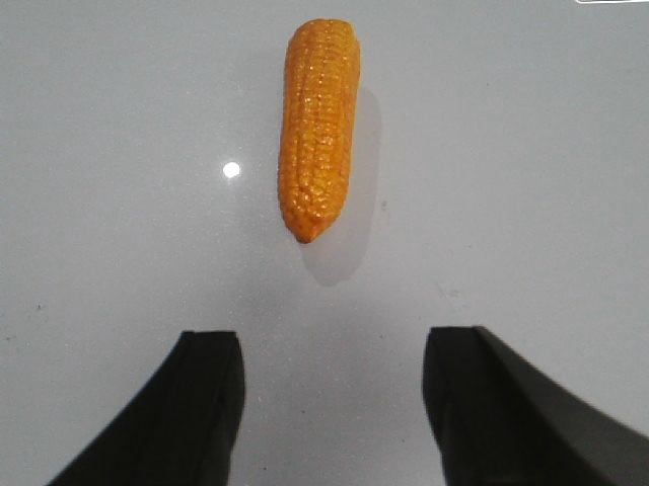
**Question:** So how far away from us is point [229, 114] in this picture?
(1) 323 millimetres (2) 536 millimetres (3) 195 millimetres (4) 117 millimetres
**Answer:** (1)

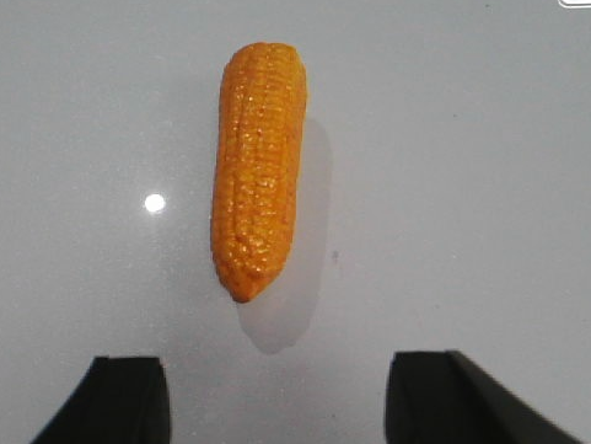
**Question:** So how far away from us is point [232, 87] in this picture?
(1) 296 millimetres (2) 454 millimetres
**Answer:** (1)

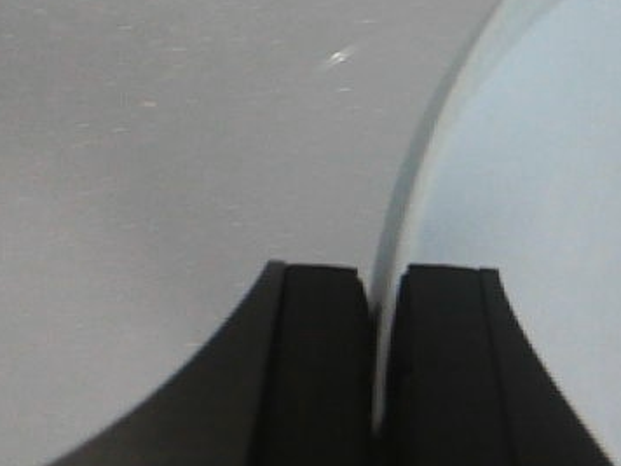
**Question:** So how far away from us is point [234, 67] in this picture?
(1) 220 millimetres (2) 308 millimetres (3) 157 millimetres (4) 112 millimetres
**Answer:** (1)

